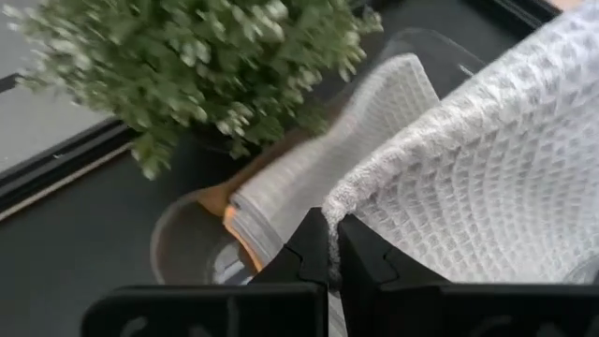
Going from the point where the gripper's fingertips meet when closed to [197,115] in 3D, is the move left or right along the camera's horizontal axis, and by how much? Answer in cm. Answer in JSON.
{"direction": "left", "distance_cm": 5.7}

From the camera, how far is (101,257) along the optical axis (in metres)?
0.239

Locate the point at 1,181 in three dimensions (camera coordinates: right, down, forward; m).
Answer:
(-0.239, 0.008, 0.239)

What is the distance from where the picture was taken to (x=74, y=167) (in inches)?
10.24

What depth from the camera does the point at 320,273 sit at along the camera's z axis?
2.44 inches

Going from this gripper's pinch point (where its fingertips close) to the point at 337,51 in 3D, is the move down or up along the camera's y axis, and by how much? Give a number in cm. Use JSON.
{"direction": "up", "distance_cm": 7.7}

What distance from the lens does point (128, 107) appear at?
0.141 m

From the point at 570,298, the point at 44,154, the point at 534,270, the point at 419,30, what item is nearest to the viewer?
the point at 570,298

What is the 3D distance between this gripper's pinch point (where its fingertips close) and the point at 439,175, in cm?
5.0

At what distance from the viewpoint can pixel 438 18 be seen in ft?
1.382

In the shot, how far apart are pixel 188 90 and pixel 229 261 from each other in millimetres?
160

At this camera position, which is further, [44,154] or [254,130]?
[44,154]

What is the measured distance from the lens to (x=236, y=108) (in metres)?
0.149

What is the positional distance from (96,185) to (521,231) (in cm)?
31.4

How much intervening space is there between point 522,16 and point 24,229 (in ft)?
2.052

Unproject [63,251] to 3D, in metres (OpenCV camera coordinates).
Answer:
(-0.190, 0.064, 0.238)

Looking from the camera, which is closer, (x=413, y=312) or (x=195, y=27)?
(x=413, y=312)

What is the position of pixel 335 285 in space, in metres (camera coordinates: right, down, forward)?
(0.010, 0.035, 0.092)

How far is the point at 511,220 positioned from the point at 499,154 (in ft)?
0.138

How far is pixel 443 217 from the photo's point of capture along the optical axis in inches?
5.24

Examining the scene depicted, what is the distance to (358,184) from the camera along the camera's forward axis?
108 millimetres

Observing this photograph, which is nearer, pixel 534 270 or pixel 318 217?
pixel 318 217

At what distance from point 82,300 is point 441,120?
27.1cm

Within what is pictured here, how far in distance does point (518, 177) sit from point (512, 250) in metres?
0.040

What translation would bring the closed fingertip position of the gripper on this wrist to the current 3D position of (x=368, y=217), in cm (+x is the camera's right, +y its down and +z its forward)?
(1.6, -0.1, 0.8)

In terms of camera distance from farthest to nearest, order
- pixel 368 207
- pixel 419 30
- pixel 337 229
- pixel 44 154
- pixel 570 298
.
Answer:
pixel 419 30 → pixel 44 154 → pixel 368 207 → pixel 337 229 → pixel 570 298

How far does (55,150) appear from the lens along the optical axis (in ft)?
0.836
